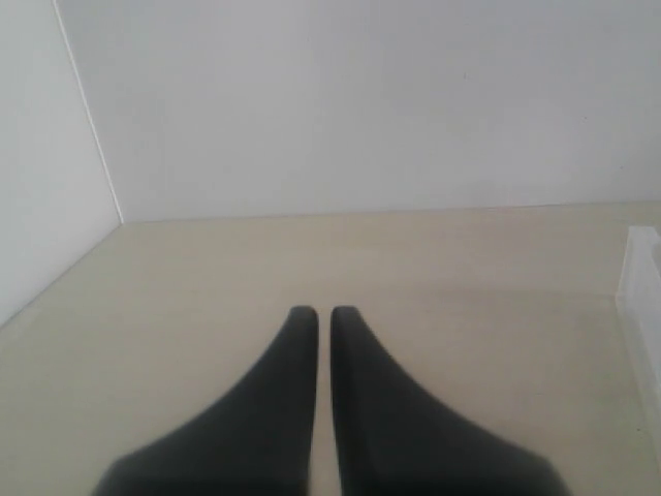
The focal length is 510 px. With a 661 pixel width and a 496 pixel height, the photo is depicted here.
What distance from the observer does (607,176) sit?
60.1cm

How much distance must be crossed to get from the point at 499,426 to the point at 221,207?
0.45 metres

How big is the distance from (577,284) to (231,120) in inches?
16.52

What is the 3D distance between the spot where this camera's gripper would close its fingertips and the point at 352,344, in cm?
2.7

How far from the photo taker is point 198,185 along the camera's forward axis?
2.196 ft

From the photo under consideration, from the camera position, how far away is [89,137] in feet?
2.09

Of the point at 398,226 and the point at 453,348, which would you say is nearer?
the point at 453,348

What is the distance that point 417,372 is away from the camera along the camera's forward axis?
15.54 inches

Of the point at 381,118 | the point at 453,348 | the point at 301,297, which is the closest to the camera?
the point at 453,348

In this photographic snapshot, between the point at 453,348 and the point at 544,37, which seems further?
the point at 544,37

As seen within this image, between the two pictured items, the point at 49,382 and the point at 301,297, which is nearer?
the point at 49,382

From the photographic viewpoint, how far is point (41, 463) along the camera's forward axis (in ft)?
1.16

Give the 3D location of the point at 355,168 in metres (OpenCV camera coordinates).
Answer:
(0.034, -0.070, 0.632)

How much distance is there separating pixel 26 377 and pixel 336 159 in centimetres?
39.0

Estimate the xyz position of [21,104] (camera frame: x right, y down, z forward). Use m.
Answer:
(-0.320, -0.125, 0.534)

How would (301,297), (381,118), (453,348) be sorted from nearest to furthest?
(453,348)
(301,297)
(381,118)

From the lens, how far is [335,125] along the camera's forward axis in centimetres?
60.7

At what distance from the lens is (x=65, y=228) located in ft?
1.97

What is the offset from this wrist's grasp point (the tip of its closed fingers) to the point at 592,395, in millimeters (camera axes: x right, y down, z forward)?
(183, 87, 240)

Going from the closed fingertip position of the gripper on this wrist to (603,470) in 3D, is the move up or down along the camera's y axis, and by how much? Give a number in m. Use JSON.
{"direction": "down", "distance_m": 0.115}

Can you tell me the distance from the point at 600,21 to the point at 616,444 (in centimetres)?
40.9

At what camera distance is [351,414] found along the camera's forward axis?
0.09 m

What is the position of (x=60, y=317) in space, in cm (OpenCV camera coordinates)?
(-26.8, 9.3, 51.3)

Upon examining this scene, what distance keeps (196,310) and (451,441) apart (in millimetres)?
466

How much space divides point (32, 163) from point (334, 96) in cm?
33.7

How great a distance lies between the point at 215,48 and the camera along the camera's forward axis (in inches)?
22.80

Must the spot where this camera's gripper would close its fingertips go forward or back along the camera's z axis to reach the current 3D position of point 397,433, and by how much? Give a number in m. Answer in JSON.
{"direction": "back", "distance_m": 0.055}
